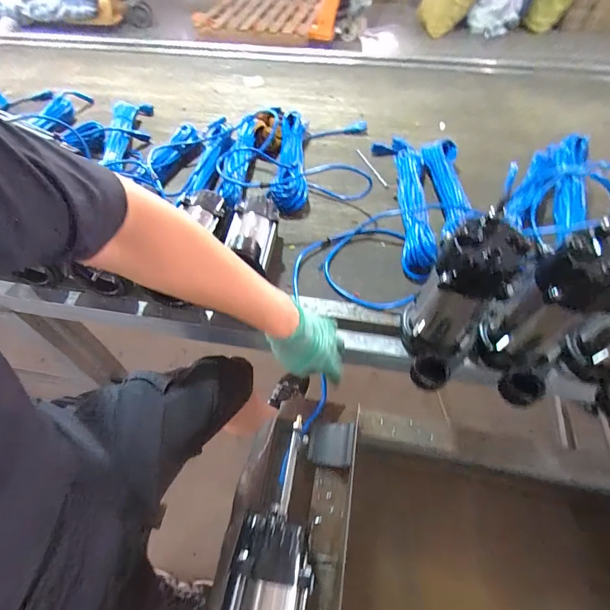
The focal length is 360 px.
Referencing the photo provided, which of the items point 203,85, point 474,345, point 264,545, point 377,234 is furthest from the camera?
point 203,85

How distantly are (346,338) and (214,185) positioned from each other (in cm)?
47.9

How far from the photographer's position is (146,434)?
1.865 ft

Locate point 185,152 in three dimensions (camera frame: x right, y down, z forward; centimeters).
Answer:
(-30.9, -38.9, 91.3)

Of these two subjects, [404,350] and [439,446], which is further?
[404,350]

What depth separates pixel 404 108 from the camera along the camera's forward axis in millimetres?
1185

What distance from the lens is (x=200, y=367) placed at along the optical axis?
0.665 m

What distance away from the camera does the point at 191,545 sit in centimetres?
107.9

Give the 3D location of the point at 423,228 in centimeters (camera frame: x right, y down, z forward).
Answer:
(23.3, -15.1, 72.9)

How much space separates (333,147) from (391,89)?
0.393 metres

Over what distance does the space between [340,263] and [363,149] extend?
0.406 meters

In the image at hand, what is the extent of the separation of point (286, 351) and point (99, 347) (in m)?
0.769

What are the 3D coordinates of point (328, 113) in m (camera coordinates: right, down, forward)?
(0.069, -0.593, 1.135)

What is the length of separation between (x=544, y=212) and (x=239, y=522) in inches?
35.63

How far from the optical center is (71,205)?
269 mm

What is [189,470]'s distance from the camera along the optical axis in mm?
1149

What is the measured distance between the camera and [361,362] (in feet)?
2.151

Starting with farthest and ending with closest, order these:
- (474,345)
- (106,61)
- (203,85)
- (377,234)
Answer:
(106,61), (203,85), (377,234), (474,345)

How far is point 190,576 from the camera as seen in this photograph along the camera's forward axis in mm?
1048

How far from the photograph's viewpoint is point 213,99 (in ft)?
4.048

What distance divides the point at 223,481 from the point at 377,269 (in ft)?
2.908

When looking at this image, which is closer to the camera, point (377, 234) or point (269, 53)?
point (377, 234)

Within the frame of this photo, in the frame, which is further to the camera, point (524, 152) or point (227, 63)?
point (227, 63)
